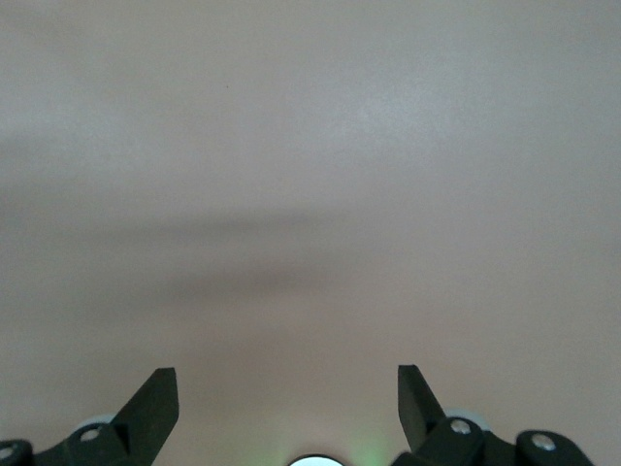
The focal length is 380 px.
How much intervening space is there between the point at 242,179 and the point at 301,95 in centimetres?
16.1

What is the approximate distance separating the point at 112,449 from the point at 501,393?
719mm

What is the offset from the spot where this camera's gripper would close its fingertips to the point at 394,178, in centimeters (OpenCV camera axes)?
(14.0, -14.9, 43.2)

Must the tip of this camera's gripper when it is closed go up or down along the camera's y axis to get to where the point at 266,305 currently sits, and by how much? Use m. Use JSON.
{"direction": "down", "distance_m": 0.063}

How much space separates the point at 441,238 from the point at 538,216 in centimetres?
15.3

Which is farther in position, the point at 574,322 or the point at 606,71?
the point at 574,322

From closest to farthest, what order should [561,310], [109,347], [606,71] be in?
1. [606,71]
2. [561,310]
3. [109,347]

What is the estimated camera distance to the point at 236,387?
2.266ft

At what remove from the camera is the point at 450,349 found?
65.0cm

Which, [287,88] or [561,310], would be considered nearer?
[287,88]

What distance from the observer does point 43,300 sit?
0.675m

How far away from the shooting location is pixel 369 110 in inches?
22.71

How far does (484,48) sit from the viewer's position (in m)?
0.547

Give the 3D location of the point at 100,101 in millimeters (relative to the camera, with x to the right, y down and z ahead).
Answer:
(-341, -214, 597)

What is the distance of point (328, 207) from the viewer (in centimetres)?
61.2

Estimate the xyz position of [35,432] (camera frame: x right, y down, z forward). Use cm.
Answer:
(-54.5, 38.9, 73.2)

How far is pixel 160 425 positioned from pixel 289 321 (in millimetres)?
532

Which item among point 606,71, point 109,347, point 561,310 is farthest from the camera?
point 109,347

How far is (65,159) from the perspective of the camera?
0.620 metres

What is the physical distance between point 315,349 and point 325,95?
42.6 cm

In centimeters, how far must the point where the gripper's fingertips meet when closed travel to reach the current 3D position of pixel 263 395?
58.4

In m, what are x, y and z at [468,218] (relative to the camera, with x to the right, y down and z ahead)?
(0.250, -0.025, 0.602)

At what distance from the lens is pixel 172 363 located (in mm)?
687

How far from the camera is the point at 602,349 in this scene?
632 millimetres

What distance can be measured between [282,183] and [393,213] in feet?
0.608

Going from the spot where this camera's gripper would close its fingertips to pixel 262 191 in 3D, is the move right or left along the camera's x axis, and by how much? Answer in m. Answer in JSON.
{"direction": "left", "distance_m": 0.072}

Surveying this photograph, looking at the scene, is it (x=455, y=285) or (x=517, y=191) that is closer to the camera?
(x=517, y=191)
